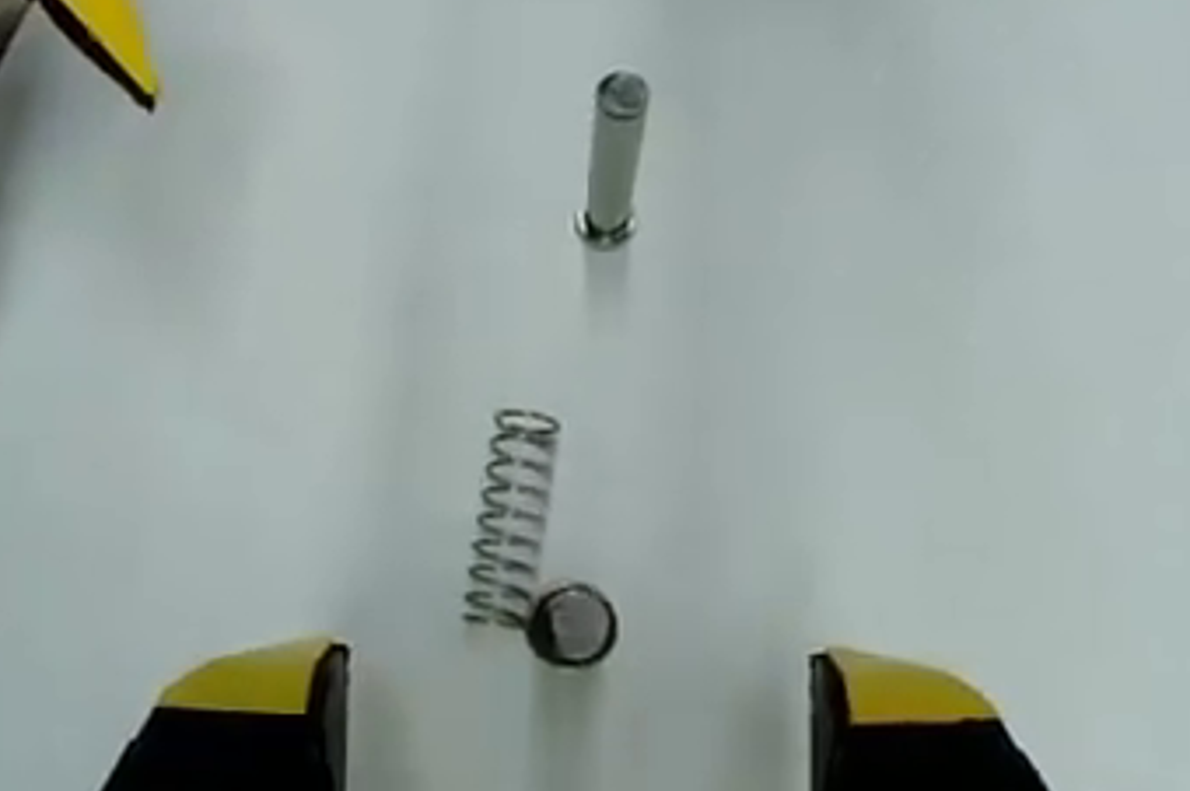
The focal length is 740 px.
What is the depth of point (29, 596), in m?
0.163
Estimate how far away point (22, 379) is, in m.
0.187
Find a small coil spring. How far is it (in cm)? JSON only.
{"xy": [523, 446], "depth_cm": 18.5}
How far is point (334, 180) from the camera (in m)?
0.213
